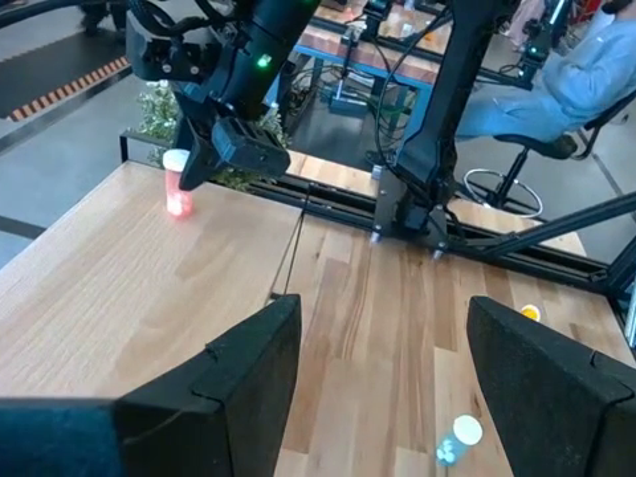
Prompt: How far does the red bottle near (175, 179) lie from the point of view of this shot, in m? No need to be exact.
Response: About 0.4m

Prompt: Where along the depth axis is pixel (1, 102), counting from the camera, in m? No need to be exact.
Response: About 2.3m

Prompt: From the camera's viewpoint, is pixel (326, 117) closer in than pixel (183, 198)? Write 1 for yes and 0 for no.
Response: 0

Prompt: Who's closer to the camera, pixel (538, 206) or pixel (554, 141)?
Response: Pixel (554, 141)

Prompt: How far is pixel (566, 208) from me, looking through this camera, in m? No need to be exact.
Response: About 2.6m

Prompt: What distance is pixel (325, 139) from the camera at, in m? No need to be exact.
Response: About 2.4m

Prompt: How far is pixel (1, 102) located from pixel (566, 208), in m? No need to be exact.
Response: About 3.2m

